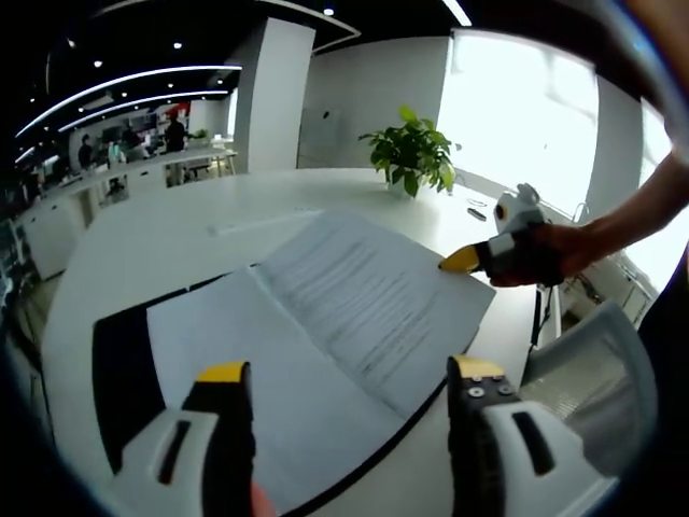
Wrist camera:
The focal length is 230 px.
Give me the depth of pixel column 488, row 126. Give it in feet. 5.6
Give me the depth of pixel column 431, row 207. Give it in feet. 2.7
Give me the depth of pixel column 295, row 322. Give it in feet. 0.8
